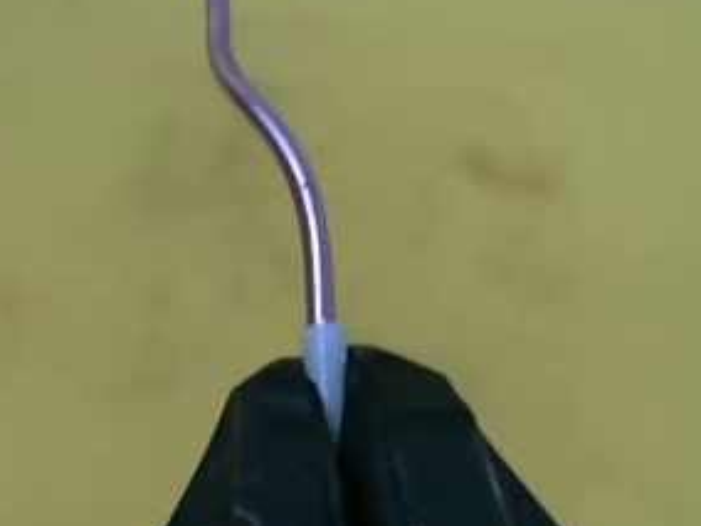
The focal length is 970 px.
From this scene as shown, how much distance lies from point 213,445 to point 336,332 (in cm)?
2.3

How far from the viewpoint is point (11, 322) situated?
0.489 feet

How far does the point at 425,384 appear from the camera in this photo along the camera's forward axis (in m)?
0.090

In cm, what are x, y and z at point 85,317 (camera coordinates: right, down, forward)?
(-4.3, 0.9, 15.1)

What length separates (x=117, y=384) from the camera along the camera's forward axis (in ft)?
0.482

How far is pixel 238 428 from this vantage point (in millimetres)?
80

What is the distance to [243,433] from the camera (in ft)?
0.261

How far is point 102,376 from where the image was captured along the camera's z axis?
0.483 feet

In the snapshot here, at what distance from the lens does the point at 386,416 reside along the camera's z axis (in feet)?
0.274

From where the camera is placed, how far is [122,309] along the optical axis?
0.501 ft

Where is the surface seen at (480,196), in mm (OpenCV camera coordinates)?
(22, -12, 173)

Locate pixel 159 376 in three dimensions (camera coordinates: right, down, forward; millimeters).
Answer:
(-30, 18, 149)

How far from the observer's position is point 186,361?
15.0 centimetres
